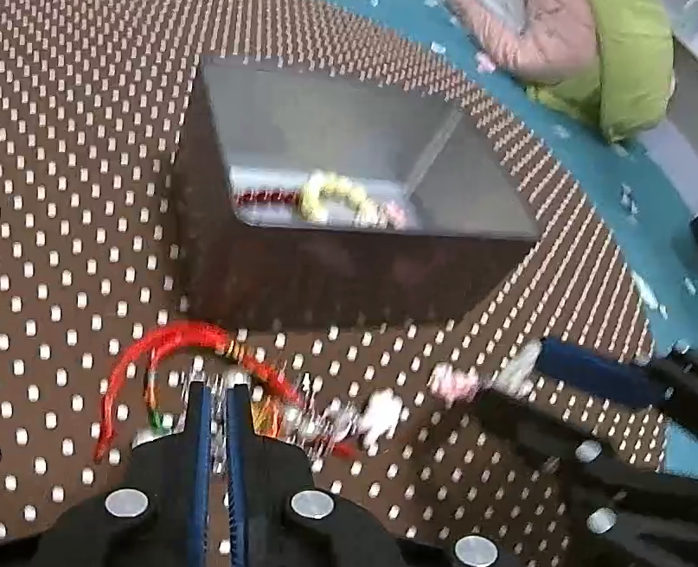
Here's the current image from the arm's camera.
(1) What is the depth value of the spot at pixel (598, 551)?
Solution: About 11.5 centimeters
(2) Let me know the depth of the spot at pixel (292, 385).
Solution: About 20.9 centimeters
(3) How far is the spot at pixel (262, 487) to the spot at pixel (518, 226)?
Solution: About 18.8 centimeters
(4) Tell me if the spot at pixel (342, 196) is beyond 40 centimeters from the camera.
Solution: No
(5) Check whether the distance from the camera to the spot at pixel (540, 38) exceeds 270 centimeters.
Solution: No
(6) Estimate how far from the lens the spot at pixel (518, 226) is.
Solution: About 23.8 centimeters
